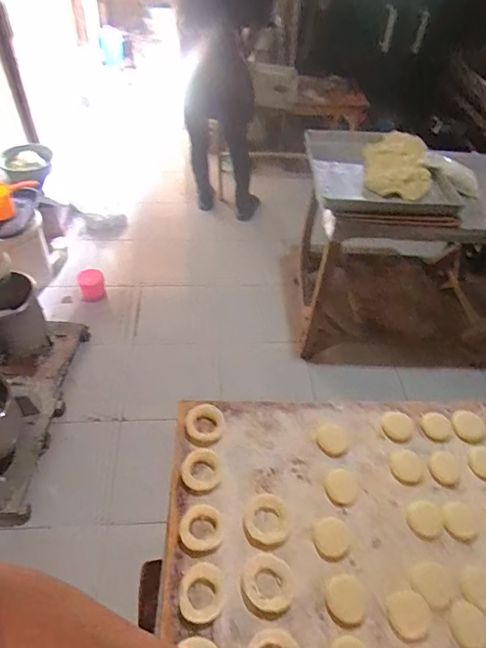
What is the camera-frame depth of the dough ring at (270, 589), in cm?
57.5
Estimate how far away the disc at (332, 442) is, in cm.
72.3
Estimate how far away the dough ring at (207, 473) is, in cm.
67.7
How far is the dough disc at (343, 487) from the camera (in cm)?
67.0
